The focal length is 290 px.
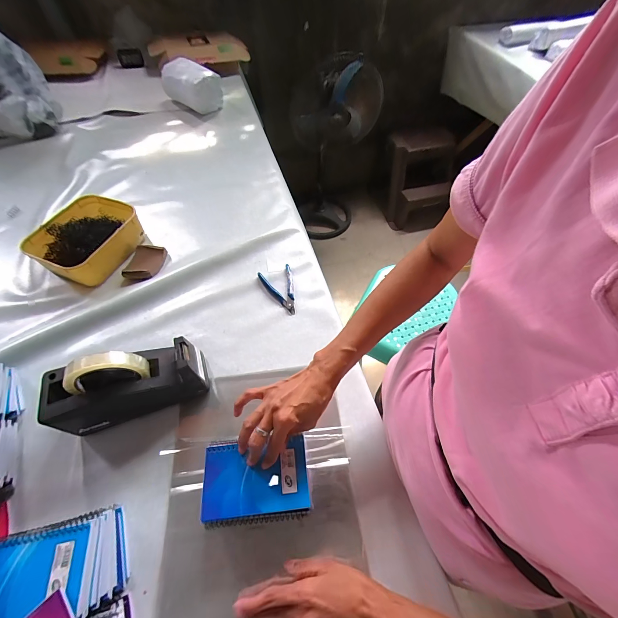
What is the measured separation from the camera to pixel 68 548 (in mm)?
328

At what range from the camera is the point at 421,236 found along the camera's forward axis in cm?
201.5

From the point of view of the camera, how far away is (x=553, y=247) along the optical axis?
172mm

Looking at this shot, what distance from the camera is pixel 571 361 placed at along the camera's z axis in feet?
0.531

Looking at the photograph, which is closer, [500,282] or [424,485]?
[500,282]

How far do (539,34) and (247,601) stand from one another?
2.483 meters

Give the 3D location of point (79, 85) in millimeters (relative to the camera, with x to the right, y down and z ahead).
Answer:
(-983, -957, 1262)

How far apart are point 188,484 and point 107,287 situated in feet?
1.433

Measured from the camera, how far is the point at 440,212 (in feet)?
6.508

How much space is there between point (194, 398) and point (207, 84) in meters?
1.055

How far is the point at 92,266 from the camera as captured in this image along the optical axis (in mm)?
585

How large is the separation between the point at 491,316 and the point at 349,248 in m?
1.727

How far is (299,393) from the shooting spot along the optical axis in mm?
363

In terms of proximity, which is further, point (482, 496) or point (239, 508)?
point (239, 508)

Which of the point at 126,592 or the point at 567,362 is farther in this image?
the point at 126,592

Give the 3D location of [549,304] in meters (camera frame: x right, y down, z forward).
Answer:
(0.140, -0.003, 0.172)

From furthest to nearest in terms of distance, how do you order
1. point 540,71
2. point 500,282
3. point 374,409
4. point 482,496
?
point 540,71, point 374,409, point 482,496, point 500,282

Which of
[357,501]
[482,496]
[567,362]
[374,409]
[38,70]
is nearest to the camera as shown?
[567,362]

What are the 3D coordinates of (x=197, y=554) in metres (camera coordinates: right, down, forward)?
(-0.146, 0.321, 0.384)

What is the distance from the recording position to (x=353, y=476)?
42.3 cm

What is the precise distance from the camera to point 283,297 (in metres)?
0.595

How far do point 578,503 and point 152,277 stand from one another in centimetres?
68.5

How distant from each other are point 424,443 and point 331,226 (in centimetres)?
184.2
